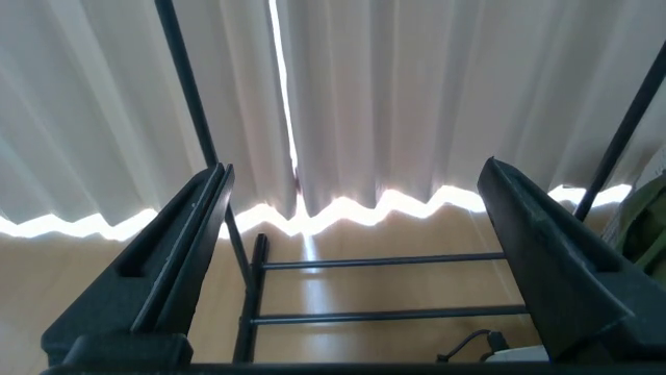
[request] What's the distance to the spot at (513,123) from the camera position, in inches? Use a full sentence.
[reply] The spot at (513,123) has a depth from the camera of 34 inches.
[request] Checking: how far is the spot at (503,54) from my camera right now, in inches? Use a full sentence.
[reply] The spot at (503,54) has a depth from the camera of 30 inches.
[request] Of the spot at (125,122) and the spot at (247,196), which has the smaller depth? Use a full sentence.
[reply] Comparing the spot at (125,122) with the spot at (247,196), the nearer to the camera is the spot at (125,122).
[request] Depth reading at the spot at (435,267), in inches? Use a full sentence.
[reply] The distance between the lens and the spot at (435,267) is 35 inches.
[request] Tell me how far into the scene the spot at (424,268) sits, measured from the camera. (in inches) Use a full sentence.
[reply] Along the camera's viewing axis, the spot at (424,268) is 35 inches out.
